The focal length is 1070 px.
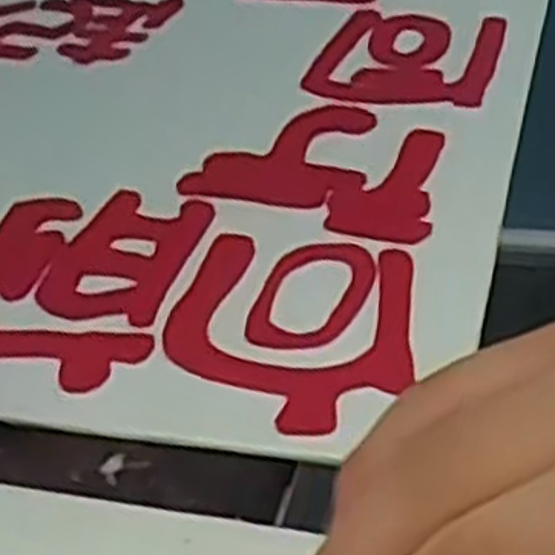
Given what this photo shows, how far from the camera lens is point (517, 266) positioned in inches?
92.55

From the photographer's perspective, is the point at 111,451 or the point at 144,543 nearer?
the point at 144,543

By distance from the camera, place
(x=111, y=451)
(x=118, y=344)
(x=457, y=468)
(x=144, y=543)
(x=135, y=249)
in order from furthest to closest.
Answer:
1. (x=135, y=249)
2. (x=118, y=344)
3. (x=111, y=451)
4. (x=144, y=543)
5. (x=457, y=468)

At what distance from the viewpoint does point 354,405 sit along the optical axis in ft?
0.796

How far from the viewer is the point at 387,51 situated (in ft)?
1.320

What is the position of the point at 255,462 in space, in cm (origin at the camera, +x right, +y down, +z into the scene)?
(-0.5, 4.1, 23.6)

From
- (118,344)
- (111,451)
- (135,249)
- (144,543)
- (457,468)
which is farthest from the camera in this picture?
(135,249)

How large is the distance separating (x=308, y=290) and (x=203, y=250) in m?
0.034

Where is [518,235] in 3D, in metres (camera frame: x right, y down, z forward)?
(0.516, -0.090, 2.263)

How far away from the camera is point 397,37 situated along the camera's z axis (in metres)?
0.414

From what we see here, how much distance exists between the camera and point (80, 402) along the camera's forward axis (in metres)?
0.253

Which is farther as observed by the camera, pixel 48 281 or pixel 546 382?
pixel 48 281

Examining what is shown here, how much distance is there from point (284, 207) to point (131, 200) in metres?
0.046

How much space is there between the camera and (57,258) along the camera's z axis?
30.2 cm

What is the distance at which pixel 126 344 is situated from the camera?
267 millimetres

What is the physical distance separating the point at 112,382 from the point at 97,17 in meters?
0.237

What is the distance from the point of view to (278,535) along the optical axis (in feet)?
0.703

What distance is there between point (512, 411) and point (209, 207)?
15.6 centimetres

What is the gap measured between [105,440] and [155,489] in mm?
21

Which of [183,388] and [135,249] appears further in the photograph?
[135,249]

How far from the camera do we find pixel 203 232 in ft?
1.013

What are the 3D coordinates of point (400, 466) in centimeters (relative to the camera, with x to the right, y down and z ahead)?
(2.1, 3.2, 17.7)
